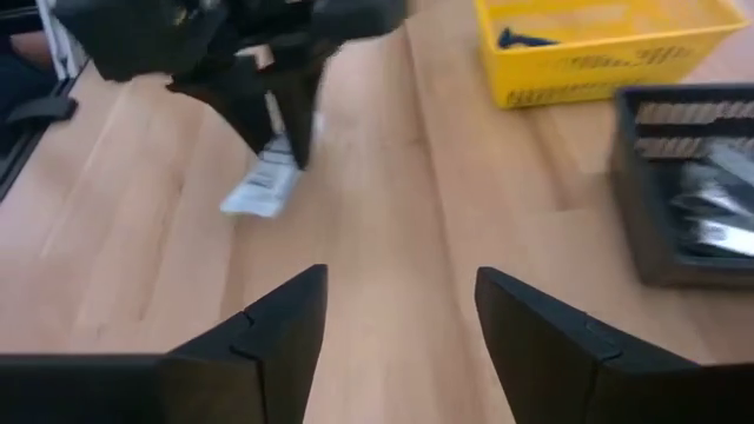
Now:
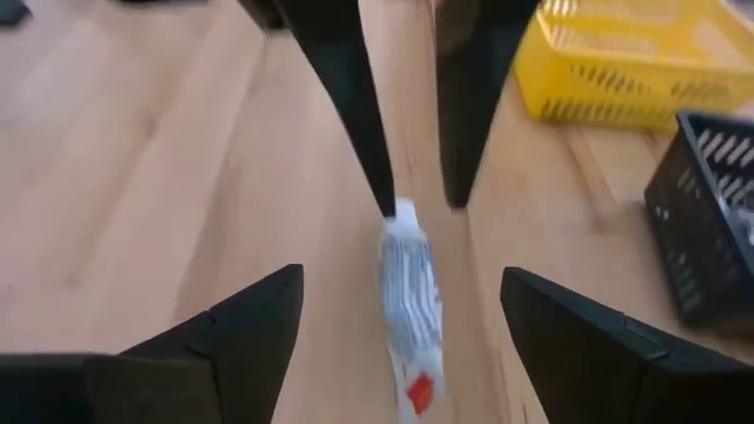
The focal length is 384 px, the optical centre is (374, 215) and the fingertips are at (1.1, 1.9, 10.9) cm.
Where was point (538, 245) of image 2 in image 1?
[508, 229]
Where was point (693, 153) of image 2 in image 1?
[627, 130]
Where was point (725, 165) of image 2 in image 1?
[676, 129]
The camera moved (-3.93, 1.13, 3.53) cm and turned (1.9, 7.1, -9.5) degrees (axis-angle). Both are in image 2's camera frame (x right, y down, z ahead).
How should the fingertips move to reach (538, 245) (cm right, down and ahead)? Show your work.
Same point in image 1: (508, 229)
Lens distortion: small
Corrected for the turn = (508, 229) rotated by (-1.9, -7.1, 9.5) degrees = (452, 258)
Disparity in x = 452 - 538 = -86 px
Pixels from centre = 452 - 374 = 78 px
Depth = (focal length * move right - pixels from centre * move ahead) / disparity = (384 * (-3.93) - 78 * 3.53) / (-86) = (-1509.12 - 275.34) / (-86) = -1784.46 / (-86) = 20.7 cm
Right of the camera = (x - centre x) * depth / focal length = (538 - 374) * 20.7 / 384 = 8.8 cm
Down from the camera = (y - centre y) * depth / focal length = (245 - 215) * 20.7 / 384 = 1.6 cm
Offset = (right, down, depth) - fingertips = (8.8, 1.6, 20.7) - (1.1, 1.9, 10.9) = (7.7, -0.3, 9.8) cm
Would the fingertips close on that exact spot? no
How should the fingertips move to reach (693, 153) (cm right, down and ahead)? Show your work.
Same point in image 1: (627, 130)
Lens distortion: small
Corrected for the turn = (627, 130) rotated by (-1.9, -7.1, 9.5) degrees = (571, 185)
Disparity in x = 571 - 693 = -122 px
Pixels from centre = 571 - 374 = 197 px
Depth = (focal length * move right - pixels from centre * move ahead) / disparity = (384 * (-3.93) - 197 * 3.53) / (-122) = (-1509.12 - 695.41) / (-122) = -2204.53 / (-122) = 18.1 cm
Right of the camera: about 15.3 cm
Down from the camera: about -2.9 cm
Offset = (right, down, depth) - fingertips = (15.3, -2.9, 18.1) - (1.1, 1.9, 10.9) = (14.2, -4.8, 7.2) cm
Would the fingertips close on that exact spot? no
